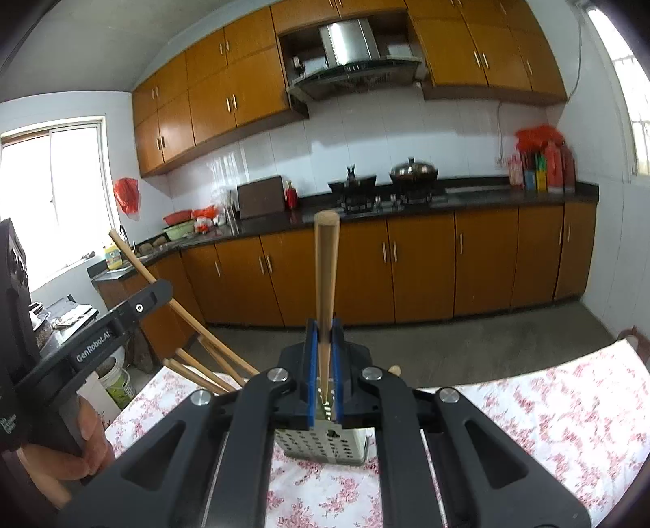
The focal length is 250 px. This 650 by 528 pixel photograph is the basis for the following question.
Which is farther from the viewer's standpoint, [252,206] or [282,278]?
[252,206]

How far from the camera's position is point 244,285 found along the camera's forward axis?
1.662m

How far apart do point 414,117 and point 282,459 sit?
1.955 meters

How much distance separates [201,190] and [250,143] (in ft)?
2.281

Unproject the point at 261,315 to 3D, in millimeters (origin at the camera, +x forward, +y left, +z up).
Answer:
(1730, 449, -361)

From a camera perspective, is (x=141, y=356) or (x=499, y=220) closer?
(x=499, y=220)

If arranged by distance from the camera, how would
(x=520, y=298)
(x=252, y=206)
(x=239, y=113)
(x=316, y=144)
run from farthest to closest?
(x=252, y=206)
(x=316, y=144)
(x=239, y=113)
(x=520, y=298)

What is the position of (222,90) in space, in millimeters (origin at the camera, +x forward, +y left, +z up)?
(1356, 728, 1252)

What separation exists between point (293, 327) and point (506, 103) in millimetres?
2420

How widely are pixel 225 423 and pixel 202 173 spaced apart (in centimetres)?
246.3

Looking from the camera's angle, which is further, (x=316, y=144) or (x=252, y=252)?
(x=316, y=144)

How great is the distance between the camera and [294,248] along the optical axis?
146.4 cm

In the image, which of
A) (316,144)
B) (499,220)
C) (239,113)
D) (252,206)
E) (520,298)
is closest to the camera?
(499,220)

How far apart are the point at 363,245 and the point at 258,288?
76.1 centimetres

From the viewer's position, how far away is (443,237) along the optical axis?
1233 mm

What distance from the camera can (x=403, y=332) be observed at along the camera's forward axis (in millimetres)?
1486

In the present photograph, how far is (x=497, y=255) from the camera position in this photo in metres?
1.182

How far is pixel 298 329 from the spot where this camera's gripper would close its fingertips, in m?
1.681

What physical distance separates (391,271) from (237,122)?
1408mm

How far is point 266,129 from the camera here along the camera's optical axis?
67.60 inches

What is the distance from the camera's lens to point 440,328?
1.415 metres

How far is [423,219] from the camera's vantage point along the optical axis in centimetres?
122.7

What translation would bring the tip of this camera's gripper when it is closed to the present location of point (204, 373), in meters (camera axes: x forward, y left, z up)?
(0.074, 0.116, -0.068)

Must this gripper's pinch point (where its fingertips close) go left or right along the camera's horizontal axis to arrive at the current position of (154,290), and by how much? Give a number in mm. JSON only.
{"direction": "left", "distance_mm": 128}

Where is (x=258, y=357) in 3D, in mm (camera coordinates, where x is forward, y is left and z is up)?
(1506, 422, -597)

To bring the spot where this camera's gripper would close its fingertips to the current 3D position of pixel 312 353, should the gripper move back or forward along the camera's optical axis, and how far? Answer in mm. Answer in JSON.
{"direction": "back", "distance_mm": 35}

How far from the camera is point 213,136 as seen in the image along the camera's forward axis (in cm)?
151.6
